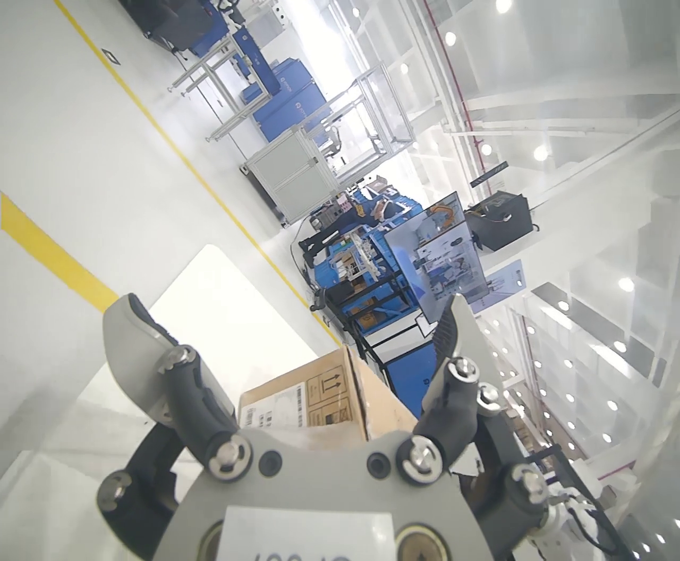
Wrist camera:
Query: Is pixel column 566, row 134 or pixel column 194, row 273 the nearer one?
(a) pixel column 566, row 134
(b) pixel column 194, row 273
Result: (b) pixel column 194, row 273
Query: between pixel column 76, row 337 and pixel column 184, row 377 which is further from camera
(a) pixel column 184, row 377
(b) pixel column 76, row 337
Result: (b) pixel column 76, row 337
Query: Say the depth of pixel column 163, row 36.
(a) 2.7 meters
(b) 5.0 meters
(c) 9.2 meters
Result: (a) 2.7 meters
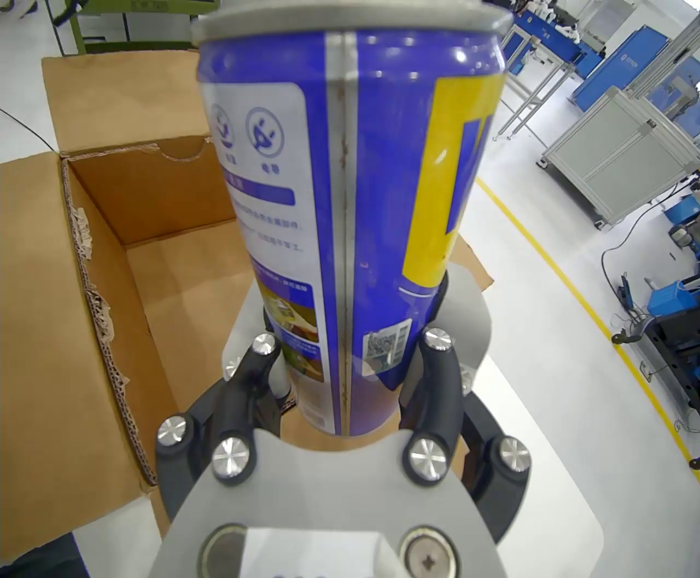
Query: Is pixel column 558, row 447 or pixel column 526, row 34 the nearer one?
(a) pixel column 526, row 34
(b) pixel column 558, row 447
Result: (b) pixel column 558, row 447
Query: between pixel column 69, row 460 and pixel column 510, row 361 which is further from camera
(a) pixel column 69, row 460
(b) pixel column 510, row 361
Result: (b) pixel column 510, row 361
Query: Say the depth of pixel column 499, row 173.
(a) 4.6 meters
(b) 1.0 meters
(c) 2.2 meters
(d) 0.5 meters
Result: (c) 2.2 meters
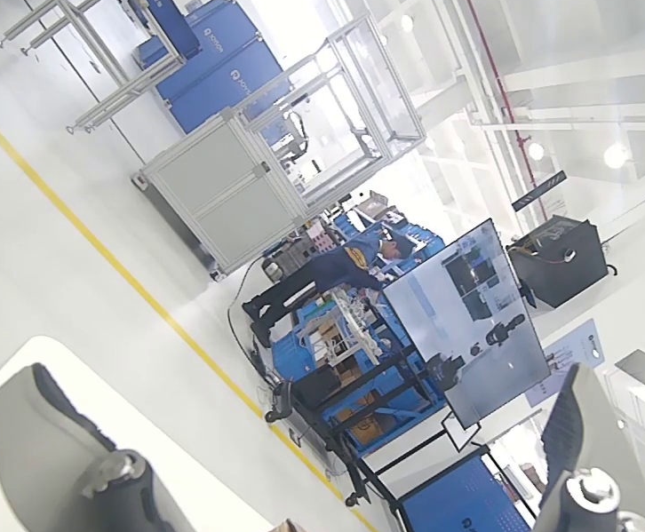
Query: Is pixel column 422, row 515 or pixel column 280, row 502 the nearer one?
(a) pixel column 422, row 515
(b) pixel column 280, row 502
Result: (b) pixel column 280, row 502
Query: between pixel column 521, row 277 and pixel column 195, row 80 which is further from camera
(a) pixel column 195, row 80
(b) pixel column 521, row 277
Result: (a) pixel column 195, row 80
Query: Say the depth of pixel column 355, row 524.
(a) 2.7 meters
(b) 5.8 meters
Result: (a) 2.7 meters
